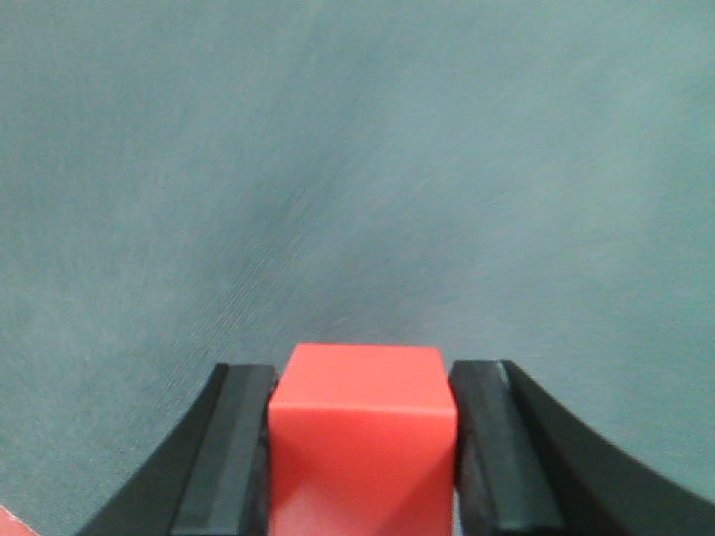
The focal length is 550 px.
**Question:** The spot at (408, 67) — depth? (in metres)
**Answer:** 0.388 m

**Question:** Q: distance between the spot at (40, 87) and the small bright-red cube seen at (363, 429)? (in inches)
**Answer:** 14.6 in

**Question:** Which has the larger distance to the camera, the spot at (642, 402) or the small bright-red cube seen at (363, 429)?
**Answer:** the spot at (642, 402)

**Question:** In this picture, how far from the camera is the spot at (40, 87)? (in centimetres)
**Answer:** 37.0 cm

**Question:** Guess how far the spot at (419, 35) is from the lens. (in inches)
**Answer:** 15.7 in

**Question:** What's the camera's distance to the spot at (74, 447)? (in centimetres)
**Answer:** 29.0 cm

